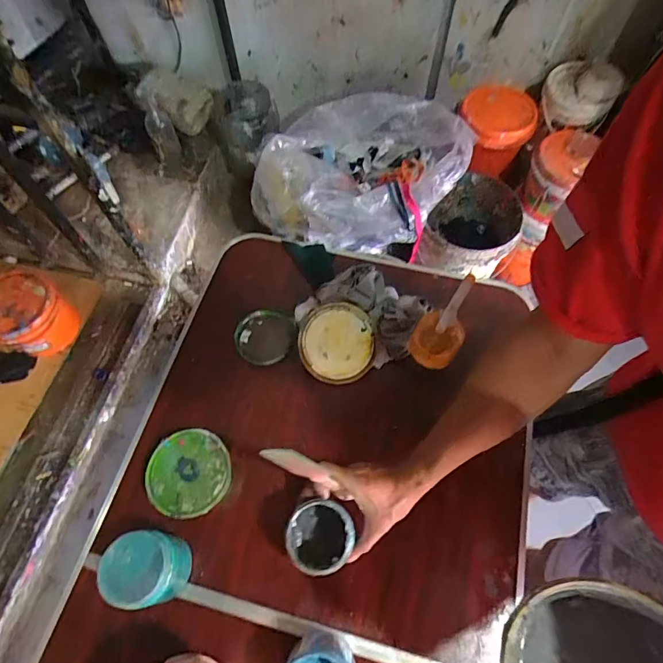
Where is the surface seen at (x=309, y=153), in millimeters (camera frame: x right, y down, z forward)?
(-67, -540, 1294)

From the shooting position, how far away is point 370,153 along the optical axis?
1334 millimetres

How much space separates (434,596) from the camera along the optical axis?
577 millimetres

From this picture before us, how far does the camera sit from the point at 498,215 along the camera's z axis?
146.0 centimetres

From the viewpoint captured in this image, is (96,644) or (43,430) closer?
(96,644)

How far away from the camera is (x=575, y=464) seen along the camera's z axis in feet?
1.962

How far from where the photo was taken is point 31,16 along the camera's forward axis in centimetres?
150.5

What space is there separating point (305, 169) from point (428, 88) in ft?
1.479

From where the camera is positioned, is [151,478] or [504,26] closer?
[151,478]

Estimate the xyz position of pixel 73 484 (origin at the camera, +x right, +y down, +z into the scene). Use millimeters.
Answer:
(-726, 432, 1204)

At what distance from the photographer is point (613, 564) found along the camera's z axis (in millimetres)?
571

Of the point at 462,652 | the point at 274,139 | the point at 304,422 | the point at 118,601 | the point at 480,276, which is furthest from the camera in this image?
the point at 480,276

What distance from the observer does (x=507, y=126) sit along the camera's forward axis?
3.920 feet

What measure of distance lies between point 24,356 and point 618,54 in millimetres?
1885

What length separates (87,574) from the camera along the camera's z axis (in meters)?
0.588

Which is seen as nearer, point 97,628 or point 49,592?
point 97,628

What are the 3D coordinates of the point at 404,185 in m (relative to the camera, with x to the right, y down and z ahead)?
(0.205, -0.409, 1.195)

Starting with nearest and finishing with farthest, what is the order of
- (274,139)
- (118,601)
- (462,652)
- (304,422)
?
(118,601)
(462,652)
(304,422)
(274,139)

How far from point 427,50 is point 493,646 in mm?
1521

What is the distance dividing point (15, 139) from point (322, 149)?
87.7cm

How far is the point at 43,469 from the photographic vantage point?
1187 millimetres

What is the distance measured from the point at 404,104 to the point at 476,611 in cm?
125.0

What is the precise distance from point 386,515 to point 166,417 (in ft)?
1.212
